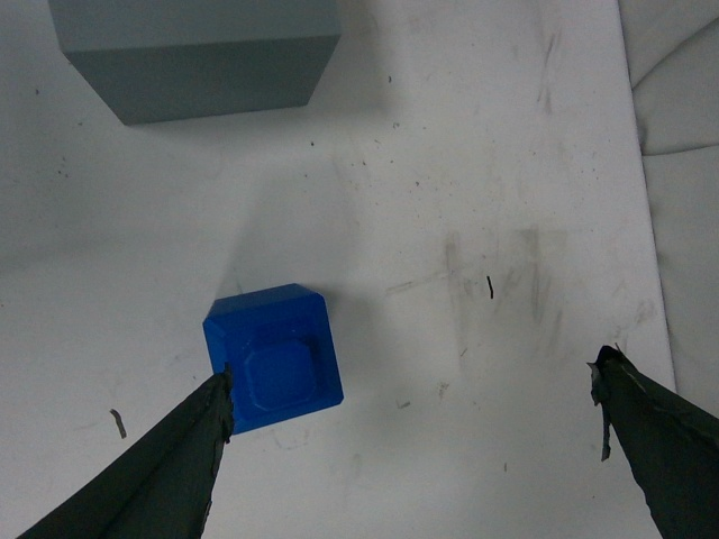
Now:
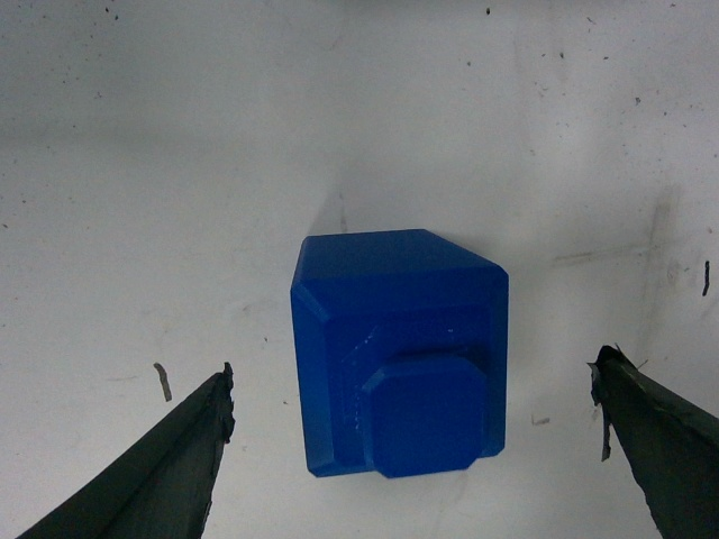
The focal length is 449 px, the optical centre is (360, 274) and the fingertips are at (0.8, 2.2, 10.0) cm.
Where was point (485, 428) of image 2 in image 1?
[319, 379]
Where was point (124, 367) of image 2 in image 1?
[86, 417]
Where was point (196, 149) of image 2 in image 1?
[128, 252]
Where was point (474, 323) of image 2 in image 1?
[306, 325]
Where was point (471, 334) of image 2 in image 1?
[305, 331]
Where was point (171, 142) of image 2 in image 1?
[109, 249]
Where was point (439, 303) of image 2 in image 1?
[285, 317]
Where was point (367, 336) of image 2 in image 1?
[247, 341]
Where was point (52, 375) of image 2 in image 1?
[27, 434]
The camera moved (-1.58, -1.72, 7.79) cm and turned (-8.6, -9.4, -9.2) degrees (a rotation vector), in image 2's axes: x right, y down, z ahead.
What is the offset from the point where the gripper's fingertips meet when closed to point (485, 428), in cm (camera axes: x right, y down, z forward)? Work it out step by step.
Same point in image 1: (319, 379)
Lens distortion: small
Without the rotation = (319, 379) rotated by (8.6, 9.4, 9.2) degrees = (382, 308)
Disparity in y = 308 - 428 = -120 px
Pixels from centre = 308 - 274 = 34 px
Depth = (focal length * move down - pixels from centre * move ahead) / disparity = (449 * (-1.72) - 34 * 7.79) / (-120) = (-772.28 - 264.86) / (-120) = -1037.14 / (-120) = 8.6 cm
Right of the camera = (x - centre x) * depth / focal length = (485 - 360) * 8.6 / 449 = 2.4 cm
Down from the camera = (y - centre y) * depth / focal length = (428 - 274) * 8.6 / 449 = 2.9 cm
Offset = (right, down, depth) - fingertips = (2.4, 2.9, 8.6) - (0.8, 2.2, 10.0) = (1.6, 0.7, -1.4) cm
Between the fingers? yes
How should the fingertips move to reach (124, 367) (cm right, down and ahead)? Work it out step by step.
Same point in image 1: (86, 417)
Lens distortion: small
Without the rotation = (86, 417) rotated by (8.6, 9.4, 9.2) degrees = (173, 303)
Disparity in y = 303 - 367 = -64 px
Pixels from centre = 303 - 274 = 29 px
Depth = (focal length * move down - pixels from centre * move ahead) / disparity = (449 * (-1.72) - 29 * 7.79) / (-64) = (-772.28 - 225.91) / (-64) = -998.19 / (-64) = 15.6 cm
Right of the camera = (x - centre x) * depth / focal length = (124 - 360) * 15.6 / 449 = -8.2 cm
Down from the camera = (y - centre y) * depth / focal length = (367 - 274) * 15.6 / 449 = 3.2 cm
Offset = (right, down, depth) - fingertips = (-8.2, 3.2, 15.6) - (0.8, 2.2, 10.0) = (-9.0, 1.0, 5.6) cm
Between the fingers? no
